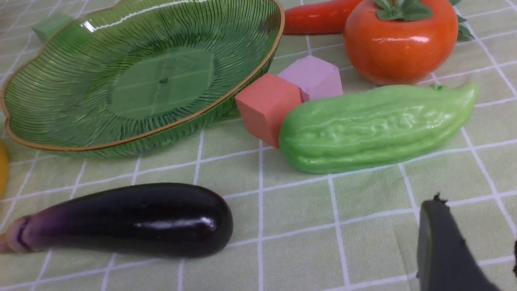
Compare the depth of the carrot at (x=318, y=18) and the eggplant at (x=166, y=220). Which is farther?

The carrot is the more distant one.

What's the biggest dimension of the bumpy light-green gourd at (x=373, y=128)?

Roughly 12.1 cm.

What's the distance to the persimmon at (x=401, y=24) from the camera position?

I'd estimate 30.3 cm.

Measured side to side, is the bumpy light-green gourd at (x=373, y=128) larger than 10 cm? Write 1 for yes and 0 for no.

0

